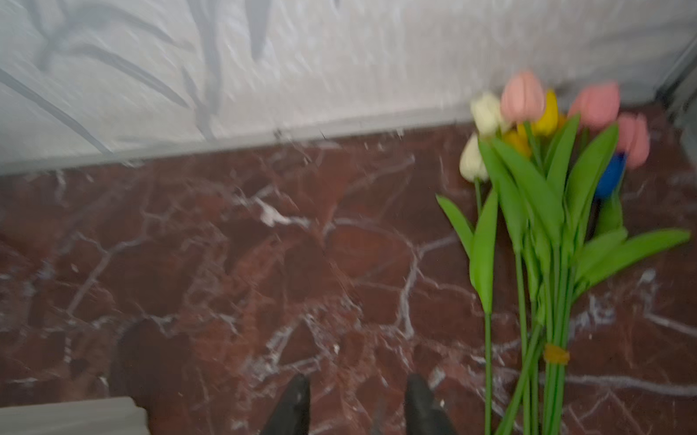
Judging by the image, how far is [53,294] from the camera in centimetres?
39.5

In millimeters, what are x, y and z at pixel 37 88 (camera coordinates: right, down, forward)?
(-421, -165, 409)

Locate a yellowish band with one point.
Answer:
[556,354]

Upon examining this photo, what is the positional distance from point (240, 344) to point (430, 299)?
0.199 m

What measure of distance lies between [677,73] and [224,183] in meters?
0.539

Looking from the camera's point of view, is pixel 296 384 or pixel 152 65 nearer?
pixel 296 384

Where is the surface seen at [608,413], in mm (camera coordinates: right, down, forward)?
(200, 140, 223)

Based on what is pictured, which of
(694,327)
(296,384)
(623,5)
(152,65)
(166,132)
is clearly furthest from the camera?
(166,132)

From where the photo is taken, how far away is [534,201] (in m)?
0.258

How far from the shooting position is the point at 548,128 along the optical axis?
10.63 inches

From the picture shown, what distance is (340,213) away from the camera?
34.5 centimetres

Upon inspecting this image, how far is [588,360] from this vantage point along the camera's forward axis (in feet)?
0.782

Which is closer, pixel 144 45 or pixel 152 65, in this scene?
pixel 144 45

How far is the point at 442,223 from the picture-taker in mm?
312

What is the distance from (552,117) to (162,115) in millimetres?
494

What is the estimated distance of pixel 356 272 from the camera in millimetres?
313

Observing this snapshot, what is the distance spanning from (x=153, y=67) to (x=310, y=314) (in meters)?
0.340

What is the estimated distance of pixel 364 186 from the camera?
0.352 m
